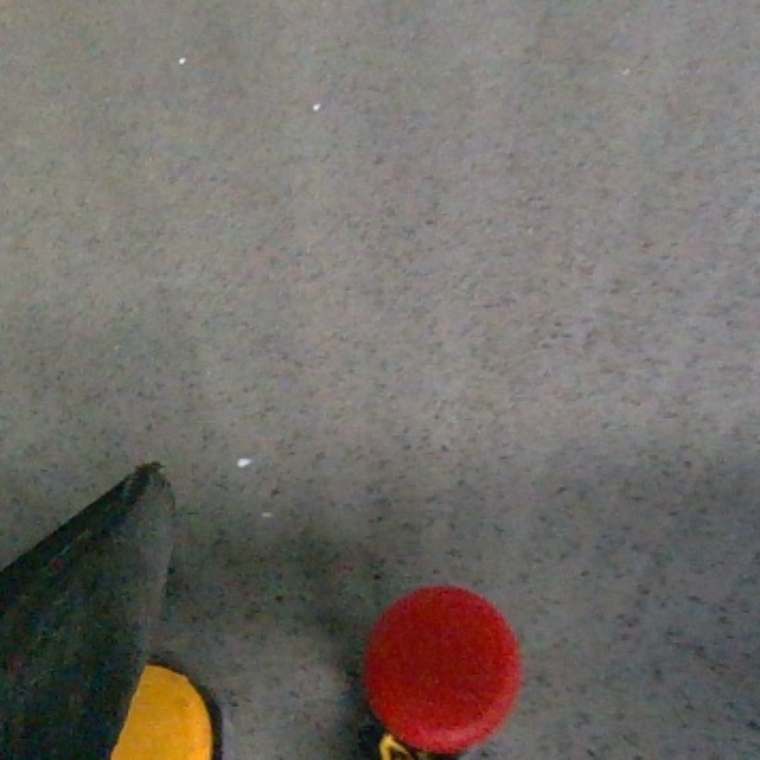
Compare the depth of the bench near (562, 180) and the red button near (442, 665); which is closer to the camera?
The red button, it seems.
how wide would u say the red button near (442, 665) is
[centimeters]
3.7 cm or so.
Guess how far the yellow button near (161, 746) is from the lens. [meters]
0.191 m, roughly.
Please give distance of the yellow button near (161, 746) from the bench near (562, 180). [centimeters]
The distance is about 30.2 cm.
